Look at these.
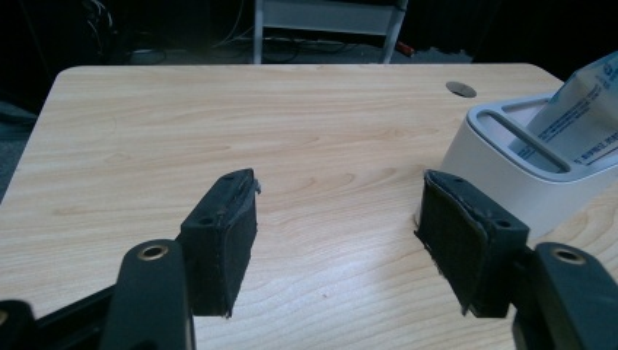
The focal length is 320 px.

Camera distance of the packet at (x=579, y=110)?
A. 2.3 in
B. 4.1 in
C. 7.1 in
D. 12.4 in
C. 7.1 in
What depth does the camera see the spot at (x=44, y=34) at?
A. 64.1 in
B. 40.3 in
B. 40.3 in
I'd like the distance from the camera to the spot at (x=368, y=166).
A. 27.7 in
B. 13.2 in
B. 13.2 in
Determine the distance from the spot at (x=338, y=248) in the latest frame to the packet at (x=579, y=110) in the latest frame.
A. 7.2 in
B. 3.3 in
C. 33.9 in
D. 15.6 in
A. 7.2 in
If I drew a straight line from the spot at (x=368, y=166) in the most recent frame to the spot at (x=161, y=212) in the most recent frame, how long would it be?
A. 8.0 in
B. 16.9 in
A. 8.0 in
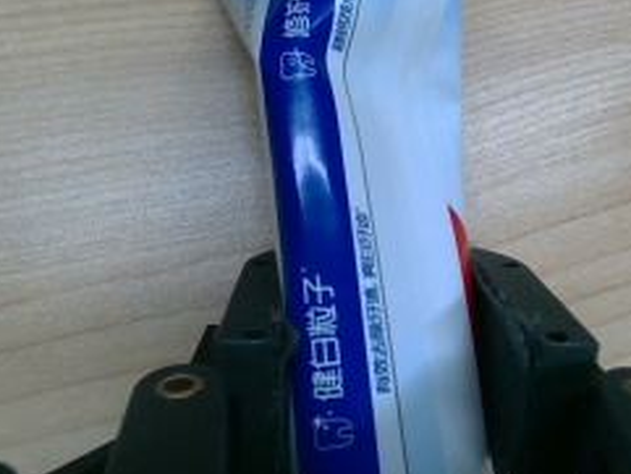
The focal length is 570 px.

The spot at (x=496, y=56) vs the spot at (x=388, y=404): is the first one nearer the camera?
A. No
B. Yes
A. No
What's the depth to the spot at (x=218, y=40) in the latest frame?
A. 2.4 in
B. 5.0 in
B. 5.0 in
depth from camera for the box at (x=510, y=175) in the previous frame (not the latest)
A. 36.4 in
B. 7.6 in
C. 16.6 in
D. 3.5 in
B. 7.6 in
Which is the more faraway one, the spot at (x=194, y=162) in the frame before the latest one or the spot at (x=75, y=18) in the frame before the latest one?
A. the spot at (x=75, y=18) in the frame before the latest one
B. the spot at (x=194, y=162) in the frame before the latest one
A. the spot at (x=75, y=18) in the frame before the latest one
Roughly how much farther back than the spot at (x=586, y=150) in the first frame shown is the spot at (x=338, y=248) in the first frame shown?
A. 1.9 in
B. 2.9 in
B. 2.9 in
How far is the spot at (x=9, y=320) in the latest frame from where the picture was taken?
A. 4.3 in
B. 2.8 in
A. 4.3 in
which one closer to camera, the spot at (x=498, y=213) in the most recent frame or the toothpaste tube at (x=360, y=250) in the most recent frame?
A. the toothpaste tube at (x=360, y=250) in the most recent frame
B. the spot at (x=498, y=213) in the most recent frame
A. the toothpaste tube at (x=360, y=250) in the most recent frame
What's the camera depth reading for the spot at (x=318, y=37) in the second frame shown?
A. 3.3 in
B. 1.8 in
A. 3.3 in
